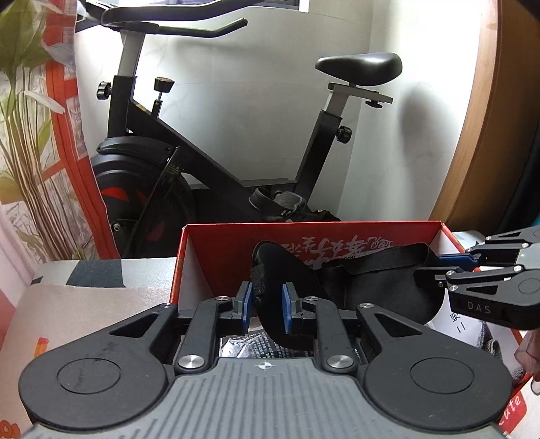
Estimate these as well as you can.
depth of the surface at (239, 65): 76.2cm
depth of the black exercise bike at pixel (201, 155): 67.5cm
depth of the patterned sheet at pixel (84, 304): 27.7cm
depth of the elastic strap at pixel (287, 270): 16.7cm
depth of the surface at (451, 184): 49.3cm
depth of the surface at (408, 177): 67.8cm
